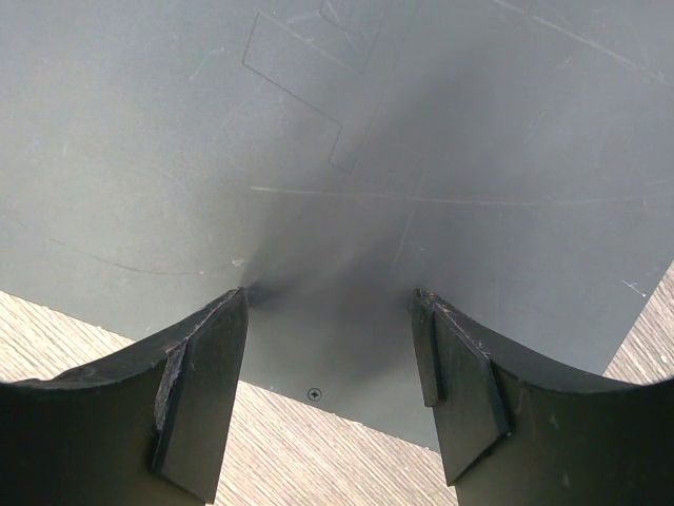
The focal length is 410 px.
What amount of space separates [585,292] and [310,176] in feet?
0.357

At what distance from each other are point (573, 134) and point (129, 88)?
0.496 ft

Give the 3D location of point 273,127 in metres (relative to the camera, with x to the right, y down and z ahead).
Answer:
(-0.022, -0.043, 0.140)

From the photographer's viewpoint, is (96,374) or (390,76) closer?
(96,374)

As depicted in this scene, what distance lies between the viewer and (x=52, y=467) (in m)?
0.054

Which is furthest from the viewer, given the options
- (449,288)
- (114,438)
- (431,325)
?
(449,288)

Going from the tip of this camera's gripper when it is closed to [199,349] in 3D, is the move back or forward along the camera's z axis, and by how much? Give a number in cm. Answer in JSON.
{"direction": "back", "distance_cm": 5.0}

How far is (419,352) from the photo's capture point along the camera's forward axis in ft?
0.476

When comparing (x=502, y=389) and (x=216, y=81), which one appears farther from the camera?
(x=216, y=81)

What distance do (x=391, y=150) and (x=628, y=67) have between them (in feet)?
0.266

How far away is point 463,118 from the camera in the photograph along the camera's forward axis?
5.44 inches

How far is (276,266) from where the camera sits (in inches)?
5.96

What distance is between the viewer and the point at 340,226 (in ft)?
0.484

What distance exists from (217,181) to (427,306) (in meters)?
0.084

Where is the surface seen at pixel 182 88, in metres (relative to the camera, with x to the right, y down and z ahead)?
(-0.052, -0.055, 0.138)

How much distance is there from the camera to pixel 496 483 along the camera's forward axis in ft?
0.262

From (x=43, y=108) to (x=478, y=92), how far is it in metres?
0.148

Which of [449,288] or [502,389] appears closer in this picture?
[502,389]

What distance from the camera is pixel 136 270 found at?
6.03 inches

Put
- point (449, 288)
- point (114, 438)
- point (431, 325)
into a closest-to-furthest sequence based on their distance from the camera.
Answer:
1. point (114, 438)
2. point (431, 325)
3. point (449, 288)

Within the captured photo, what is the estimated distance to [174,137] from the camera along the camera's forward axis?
14.2cm

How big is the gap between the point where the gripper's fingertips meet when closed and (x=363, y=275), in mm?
15

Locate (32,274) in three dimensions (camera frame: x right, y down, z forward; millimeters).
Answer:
(-116, 8, 155)

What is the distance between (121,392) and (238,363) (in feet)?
0.236

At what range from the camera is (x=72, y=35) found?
135 millimetres

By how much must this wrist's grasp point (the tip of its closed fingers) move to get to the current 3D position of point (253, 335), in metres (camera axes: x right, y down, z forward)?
(-0.030, 0.014, 0.009)

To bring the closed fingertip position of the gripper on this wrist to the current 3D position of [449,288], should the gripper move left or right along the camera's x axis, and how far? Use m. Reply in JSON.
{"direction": "right", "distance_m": 0.043}
